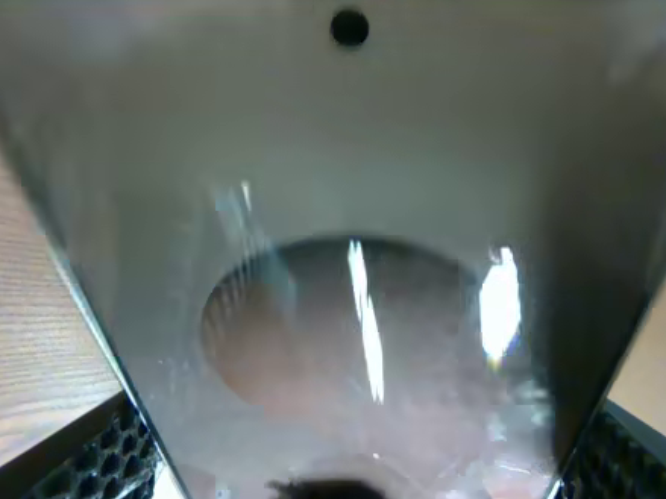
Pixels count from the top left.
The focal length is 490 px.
(1) what depth is the phone at column 361, row 196 at
(Unit: meters) Roughly is fine. Leave out the unit.
Solution: 0.06
(2) distance from camera to the point at column 222, row 484 in meters? Roughly is fine. Leave out the unit.
Solution: 0.09
(3) Say how far the point at column 78, row 187 is from the phone at column 361, row 196. (Unit: meters) Roughly is fine. Leave out the unit.
Solution: 0.04
